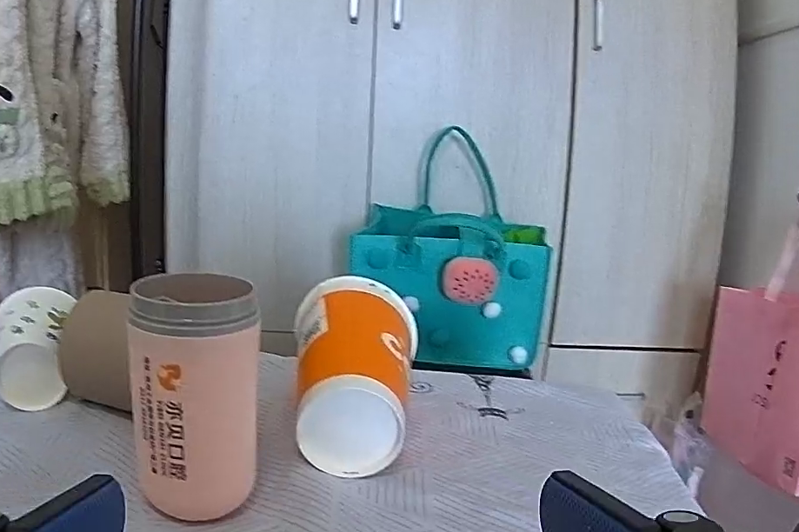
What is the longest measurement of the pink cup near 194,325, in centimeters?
11.6 centimeters.
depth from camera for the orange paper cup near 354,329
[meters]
0.389 meters.
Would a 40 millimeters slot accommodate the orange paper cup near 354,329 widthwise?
No.
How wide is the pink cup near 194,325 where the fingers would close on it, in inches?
2.2 inches.
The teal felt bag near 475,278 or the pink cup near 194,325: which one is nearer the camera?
The pink cup.
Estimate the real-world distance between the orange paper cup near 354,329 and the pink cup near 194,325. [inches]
5.6 inches.
